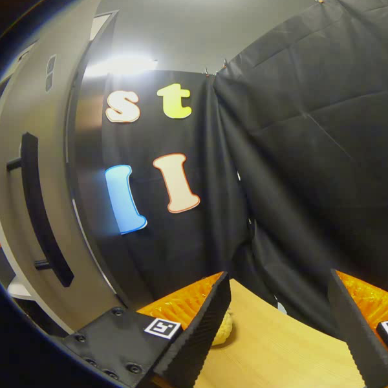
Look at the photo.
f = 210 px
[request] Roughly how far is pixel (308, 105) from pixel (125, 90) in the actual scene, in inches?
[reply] 34.8 inches
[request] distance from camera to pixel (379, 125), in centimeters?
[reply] 36.6 centimeters
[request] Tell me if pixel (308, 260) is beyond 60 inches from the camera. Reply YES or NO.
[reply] NO
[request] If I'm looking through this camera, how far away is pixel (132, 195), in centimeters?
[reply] 87.8 centimeters
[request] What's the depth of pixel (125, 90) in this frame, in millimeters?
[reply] 913 millimeters
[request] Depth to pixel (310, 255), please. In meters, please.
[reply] 0.696 meters
